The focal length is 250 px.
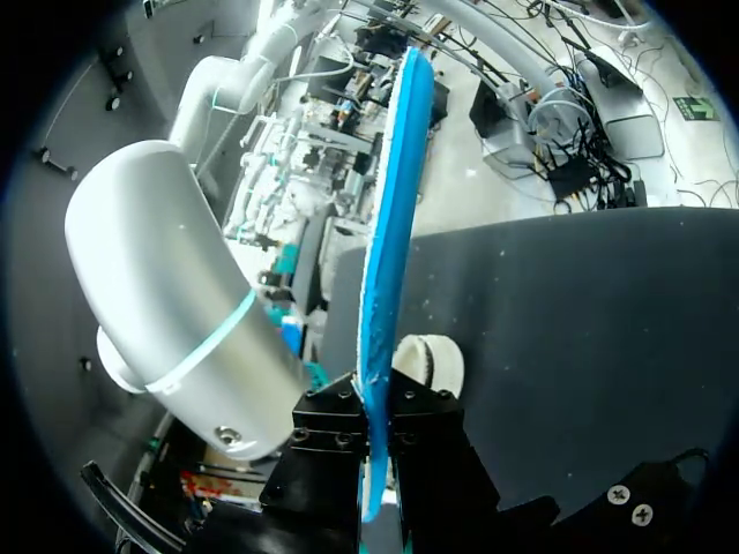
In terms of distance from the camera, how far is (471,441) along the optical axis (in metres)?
0.21

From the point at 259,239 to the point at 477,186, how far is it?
4.639 feet

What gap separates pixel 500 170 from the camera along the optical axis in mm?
880

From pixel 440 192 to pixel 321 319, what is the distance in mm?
1190

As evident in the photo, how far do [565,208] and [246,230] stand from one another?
173.0 centimetres

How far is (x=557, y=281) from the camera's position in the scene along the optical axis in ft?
0.57

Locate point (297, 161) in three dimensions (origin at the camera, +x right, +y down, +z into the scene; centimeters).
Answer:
(-118.4, -183.3, 316.3)

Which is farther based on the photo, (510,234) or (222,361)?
(510,234)

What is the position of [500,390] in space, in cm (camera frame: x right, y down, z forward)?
(12.1, 10.5, 20.2)

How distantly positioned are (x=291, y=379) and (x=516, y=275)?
219 millimetres

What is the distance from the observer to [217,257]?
0.10m

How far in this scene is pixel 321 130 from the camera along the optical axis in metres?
1.75

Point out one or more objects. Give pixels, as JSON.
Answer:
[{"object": "insole", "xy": [389, 231]}]

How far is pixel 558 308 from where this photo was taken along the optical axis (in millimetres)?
168

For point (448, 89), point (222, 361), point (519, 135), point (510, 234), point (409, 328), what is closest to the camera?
point (222, 361)

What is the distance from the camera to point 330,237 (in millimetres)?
1401

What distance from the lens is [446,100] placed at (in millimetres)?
1694

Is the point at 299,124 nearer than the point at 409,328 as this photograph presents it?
No
